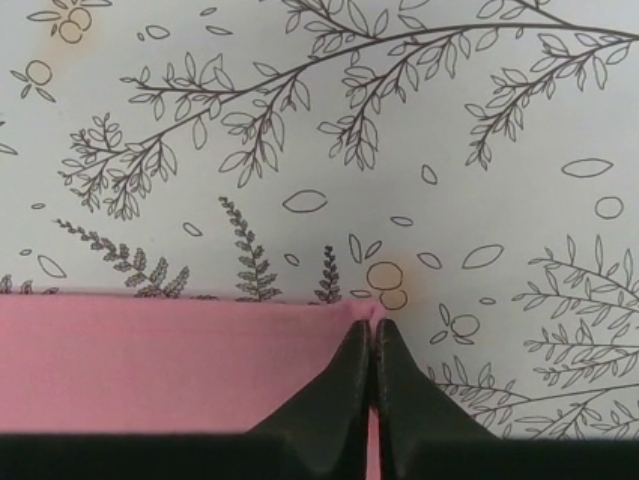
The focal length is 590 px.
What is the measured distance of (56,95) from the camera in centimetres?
14.6

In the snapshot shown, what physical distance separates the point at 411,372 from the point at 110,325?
91 mm

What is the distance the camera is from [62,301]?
161 mm

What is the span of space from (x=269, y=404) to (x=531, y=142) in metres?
0.10

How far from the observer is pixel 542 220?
0.449ft

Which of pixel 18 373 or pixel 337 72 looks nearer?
pixel 337 72

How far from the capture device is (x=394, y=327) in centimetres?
13.8

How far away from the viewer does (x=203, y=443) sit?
34 millimetres

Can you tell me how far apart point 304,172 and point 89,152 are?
0.173 feet

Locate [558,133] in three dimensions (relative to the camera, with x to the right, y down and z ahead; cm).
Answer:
(5.5, -2.4, 13.1)

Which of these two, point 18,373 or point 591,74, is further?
point 18,373

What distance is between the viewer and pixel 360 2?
0.13 meters

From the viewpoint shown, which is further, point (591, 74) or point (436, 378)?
point (436, 378)

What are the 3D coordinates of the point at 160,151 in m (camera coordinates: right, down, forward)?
(-0.038, -0.021, 0.146)

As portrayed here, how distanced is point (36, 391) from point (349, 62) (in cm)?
12.4

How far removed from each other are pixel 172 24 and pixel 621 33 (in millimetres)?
99

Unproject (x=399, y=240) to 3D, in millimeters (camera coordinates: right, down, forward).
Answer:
(20, 0, 144)

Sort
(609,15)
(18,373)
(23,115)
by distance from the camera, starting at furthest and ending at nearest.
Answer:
1. (18,373)
2. (23,115)
3. (609,15)

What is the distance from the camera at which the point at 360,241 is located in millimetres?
145

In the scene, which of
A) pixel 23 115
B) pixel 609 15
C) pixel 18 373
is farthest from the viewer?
pixel 18 373

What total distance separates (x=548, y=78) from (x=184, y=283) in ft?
0.33

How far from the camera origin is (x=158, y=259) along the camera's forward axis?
15.5cm

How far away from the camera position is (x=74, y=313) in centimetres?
16.2
